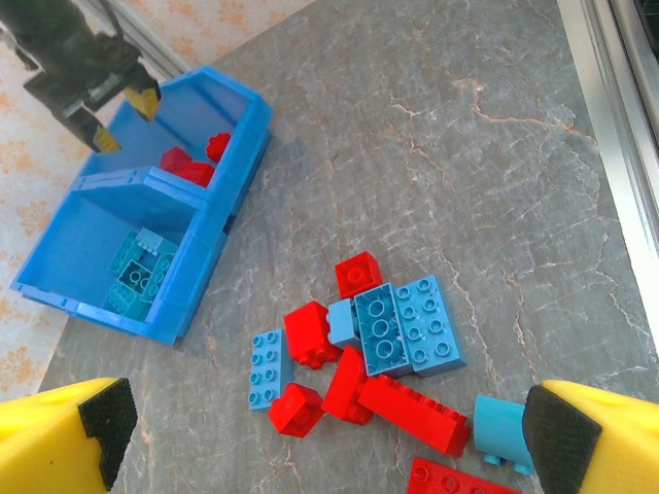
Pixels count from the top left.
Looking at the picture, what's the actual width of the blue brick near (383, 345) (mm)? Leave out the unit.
30
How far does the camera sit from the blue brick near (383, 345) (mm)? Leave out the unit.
290
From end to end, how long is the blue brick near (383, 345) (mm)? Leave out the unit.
65
